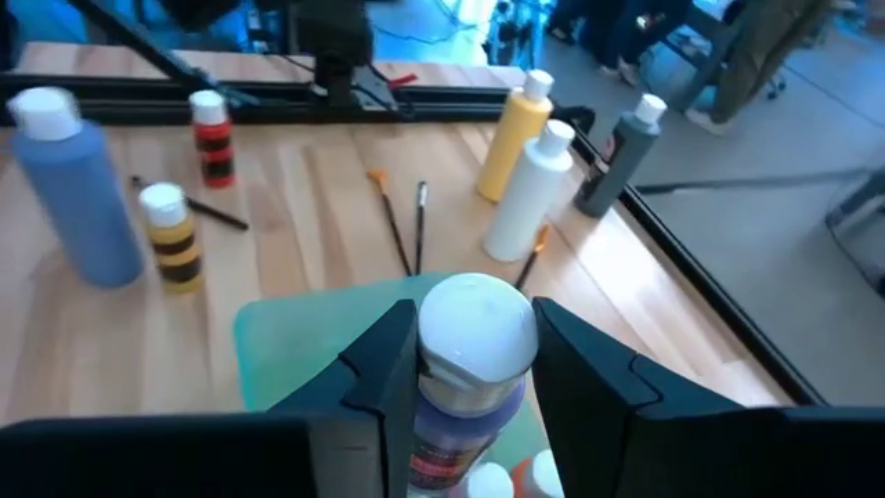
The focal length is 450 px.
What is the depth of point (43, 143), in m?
0.28
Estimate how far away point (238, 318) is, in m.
0.32
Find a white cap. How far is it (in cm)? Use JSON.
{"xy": [44, 111], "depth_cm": 27.4}
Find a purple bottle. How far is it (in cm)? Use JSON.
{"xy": [60, 147], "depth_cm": 28.4}
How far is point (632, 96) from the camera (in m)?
3.17
